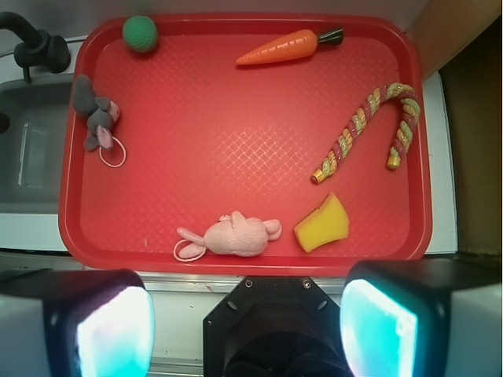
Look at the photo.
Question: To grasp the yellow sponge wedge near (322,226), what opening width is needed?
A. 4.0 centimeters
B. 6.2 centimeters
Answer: A.

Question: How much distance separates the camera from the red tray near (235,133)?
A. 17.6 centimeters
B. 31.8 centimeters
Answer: B.

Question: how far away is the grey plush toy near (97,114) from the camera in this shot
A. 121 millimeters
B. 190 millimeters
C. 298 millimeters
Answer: C.

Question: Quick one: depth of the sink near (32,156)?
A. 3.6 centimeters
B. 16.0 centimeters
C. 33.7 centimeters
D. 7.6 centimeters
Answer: C.

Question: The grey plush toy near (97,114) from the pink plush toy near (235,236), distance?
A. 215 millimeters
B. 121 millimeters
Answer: A.

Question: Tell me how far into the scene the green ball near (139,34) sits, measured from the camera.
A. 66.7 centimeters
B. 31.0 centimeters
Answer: B.

